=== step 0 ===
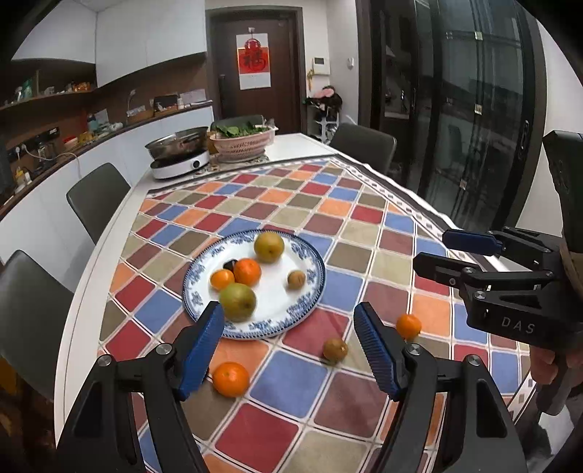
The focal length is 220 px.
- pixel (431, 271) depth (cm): 12.7
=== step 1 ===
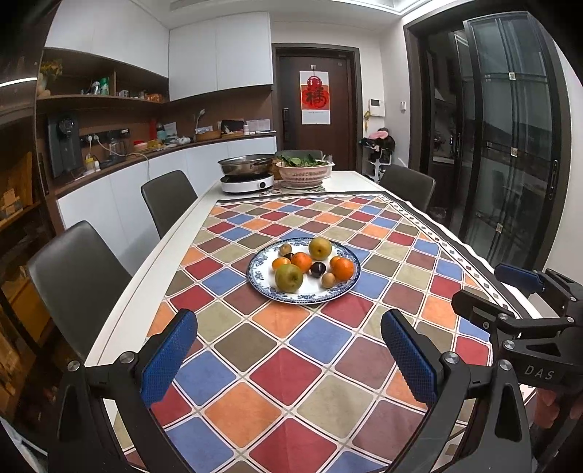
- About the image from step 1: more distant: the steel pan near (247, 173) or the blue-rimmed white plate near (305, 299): steel pan
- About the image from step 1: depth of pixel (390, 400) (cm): 19.9
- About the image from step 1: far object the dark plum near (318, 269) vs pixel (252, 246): pixel (252, 246)
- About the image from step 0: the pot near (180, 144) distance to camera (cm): 65.6
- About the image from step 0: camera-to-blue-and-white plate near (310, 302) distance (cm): 28.6
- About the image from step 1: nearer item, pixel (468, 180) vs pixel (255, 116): pixel (468, 180)
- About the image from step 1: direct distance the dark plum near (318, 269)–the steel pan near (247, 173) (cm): 66.3
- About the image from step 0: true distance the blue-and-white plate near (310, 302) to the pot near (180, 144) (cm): 69.8
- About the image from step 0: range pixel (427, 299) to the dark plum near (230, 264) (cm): 30.6
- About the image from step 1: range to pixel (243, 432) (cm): 17.9
